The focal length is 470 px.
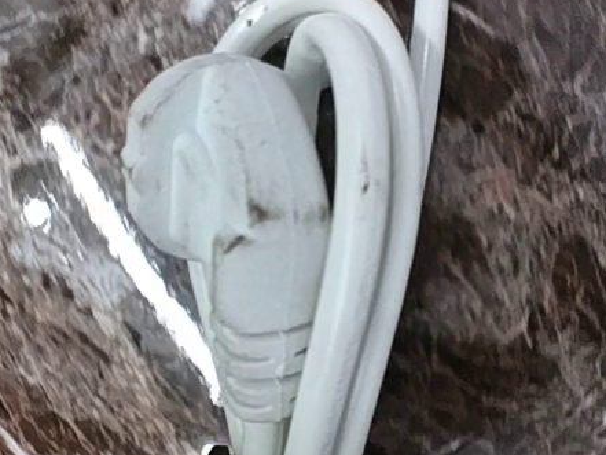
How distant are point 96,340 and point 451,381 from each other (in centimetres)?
8.7

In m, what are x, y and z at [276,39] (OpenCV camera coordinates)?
(-0.005, -0.037, 0.088)

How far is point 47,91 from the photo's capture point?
109 mm

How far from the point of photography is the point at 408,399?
0.10 metres

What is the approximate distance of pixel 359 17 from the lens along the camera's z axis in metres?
0.07

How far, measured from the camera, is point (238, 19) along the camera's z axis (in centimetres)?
9.1

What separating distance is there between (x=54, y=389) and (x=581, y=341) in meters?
0.14

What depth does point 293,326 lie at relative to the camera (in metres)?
0.07

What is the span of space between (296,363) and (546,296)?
66mm

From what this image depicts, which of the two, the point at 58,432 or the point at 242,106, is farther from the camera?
the point at 58,432

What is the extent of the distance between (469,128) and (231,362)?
71 millimetres

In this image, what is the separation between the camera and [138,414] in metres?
0.11

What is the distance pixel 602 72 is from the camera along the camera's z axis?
0.316 feet

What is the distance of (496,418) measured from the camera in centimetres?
10.1

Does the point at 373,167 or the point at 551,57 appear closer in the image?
the point at 373,167

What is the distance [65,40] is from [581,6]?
0.14 m

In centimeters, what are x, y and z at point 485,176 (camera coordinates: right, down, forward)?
(4.1, -1.1, 10.0)

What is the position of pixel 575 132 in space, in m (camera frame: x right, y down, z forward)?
(0.064, -0.022, 0.098)

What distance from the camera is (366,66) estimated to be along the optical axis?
64 millimetres

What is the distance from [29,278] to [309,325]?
8.6 centimetres

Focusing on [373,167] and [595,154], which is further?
[595,154]
